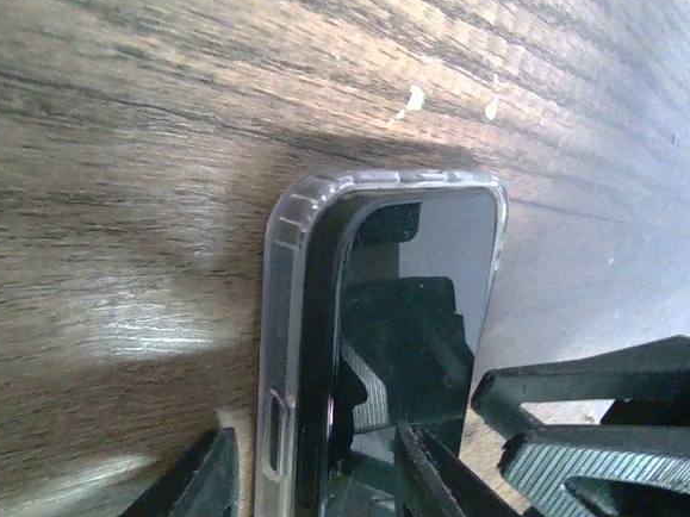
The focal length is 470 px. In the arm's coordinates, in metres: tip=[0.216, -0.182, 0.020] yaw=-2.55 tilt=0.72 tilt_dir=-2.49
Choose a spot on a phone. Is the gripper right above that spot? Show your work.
Phone: at (381, 259)
Spot straight below the gripper: (316, 454)
Gap right in the picture: about 0.014 m
Gap up in the picture: about 0.039 m
Picture right, in the arm's axes = (cos(yaw), sin(yaw)) = (cos(-2.55), sin(-2.55)) = (-0.830, -0.558)
Picture up, in the arm's axes = (-sin(yaw), cos(yaw)) = (0.558, -0.830)
Move = gap right * picture right + gap up * picture up = 0.014 * (-0.830, -0.558) + 0.039 * (0.558, -0.830) = (0.010, -0.040) m
New position = tip + move = (0.216, -0.182) + (0.010, -0.040) = (0.226, -0.222) m
Length of the move = sqrt(0.010^2 + (-0.040)^2) = 0.041 m
Lined up (within 0.02 m)? 0.041 >= 0.02, so no
